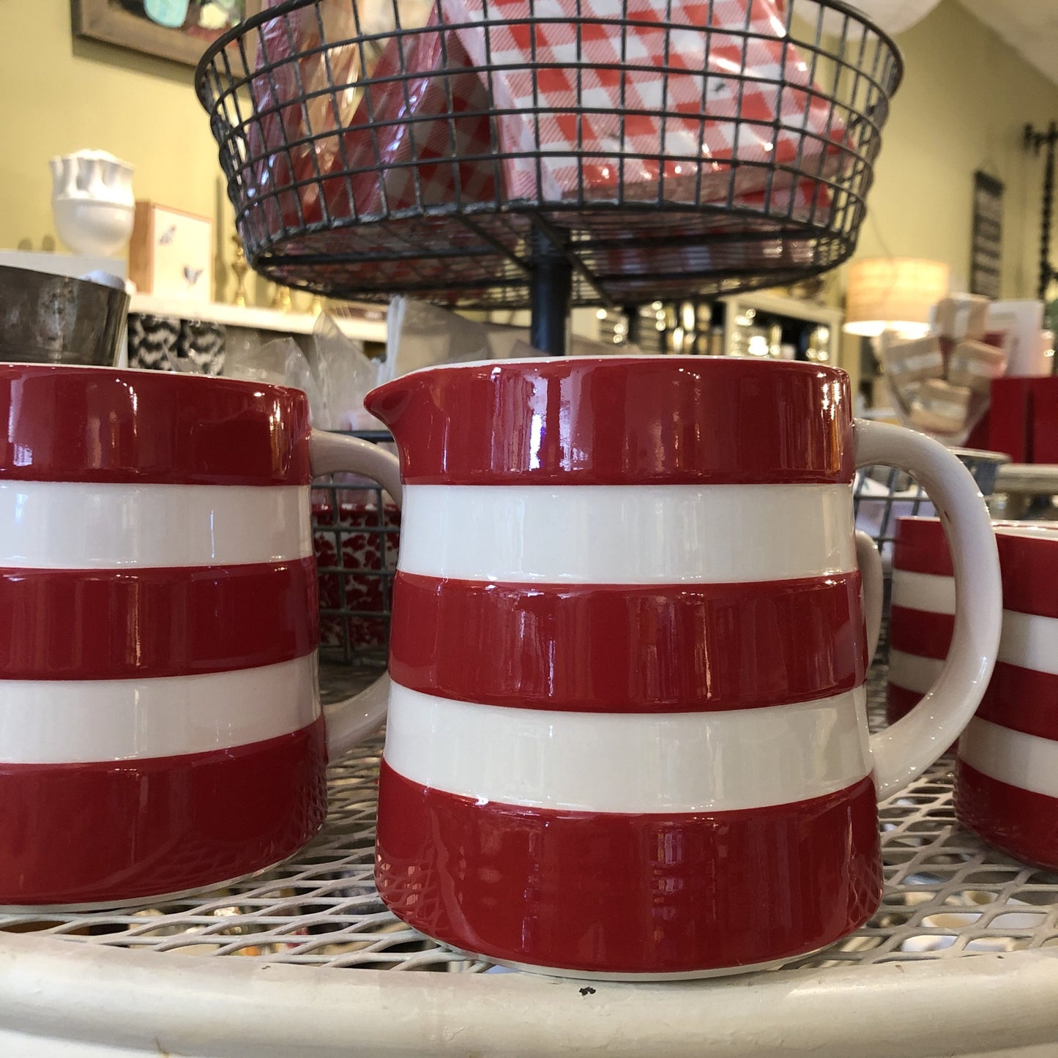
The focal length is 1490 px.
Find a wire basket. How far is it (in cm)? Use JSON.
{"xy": [354, 563], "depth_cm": 54.7}
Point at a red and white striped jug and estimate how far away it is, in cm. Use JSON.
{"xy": [646, 661], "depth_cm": 34.9}
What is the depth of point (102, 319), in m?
0.428
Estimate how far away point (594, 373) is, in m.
0.351
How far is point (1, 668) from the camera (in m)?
0.372
